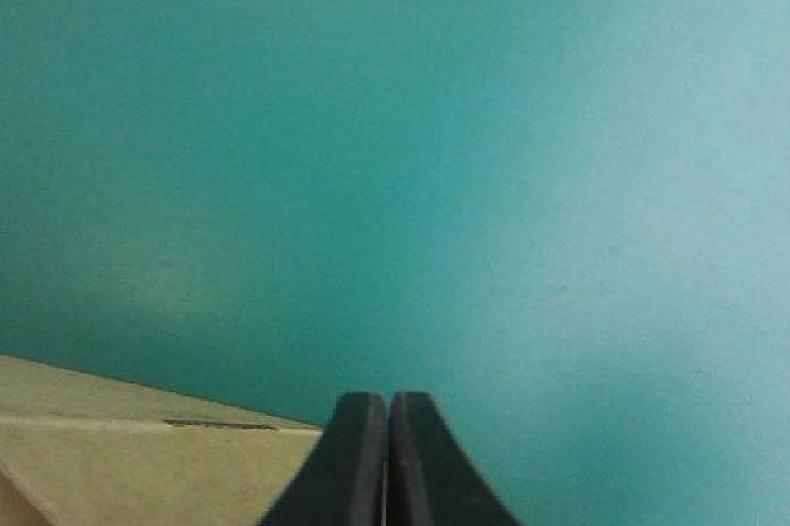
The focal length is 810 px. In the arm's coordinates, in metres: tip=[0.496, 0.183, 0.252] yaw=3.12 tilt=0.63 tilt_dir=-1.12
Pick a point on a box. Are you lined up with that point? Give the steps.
Box: at (48, 490)
Going straight down, the gripper lands at: (528, 423)
Error right in the picture ≈ -0.055 m
Error up in the picture ≈ -0.007 m
Picture right, in the arm's axes = (cos(yaw), sin(yaw)) = (cos(3.12), sin(3.12)) = (-1.000, 0.022)
Picture up, in the arm's axes = (-sin(yaw), cos(yaw)) = (-0.022, -1.000)
Move = error right * picture right + error up * picture up = -0.055 * (-1.000, 0.022) + (-0.007) * (-0.022, -1.000) = (0.055, 0.006) m
Goal = tip + move = (0.496, 0.183) + (0.055, 0.006) = (0.551, 0.189) m
Distance to move = sqrt(0.055^2 + 0.006^2) = 0.055 m
Lined up (within 0.02 m)? 0.055 >= 0.02, so no
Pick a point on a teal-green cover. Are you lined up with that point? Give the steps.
Teal-green cover: at (512, 127)
Going straight down, the gripper lands at: (528, 423)
Error right in the picture ≈ -0.004 m
Error up in the picture ≈ 0.104 m
Picture right, in the arm's axes = (cos(yaw), sin(yaw)) = (cos(3.12), sin(3.12)) = (-1.000, 0.022)
Picture up, in the arm's axes = (-sin(yaw), cos(yaw)) = (-0.022, -1.000)
Move = error right * picture right + error up * picture up = -0.004 * (-1.000, 0.022) + 0.104 * (-0.022, -1.000) = (0.002, -0.104) m
Goal = tip + move = (0.496, 0.183) + (0.002, -0.104) = (0.498, 0.079) m
Distance to move = sqrt(0.002^2 + (-0.104)^2) = 0.104 m
Lined up (within 0.02 m)? 0.104 >= 0.02, so no
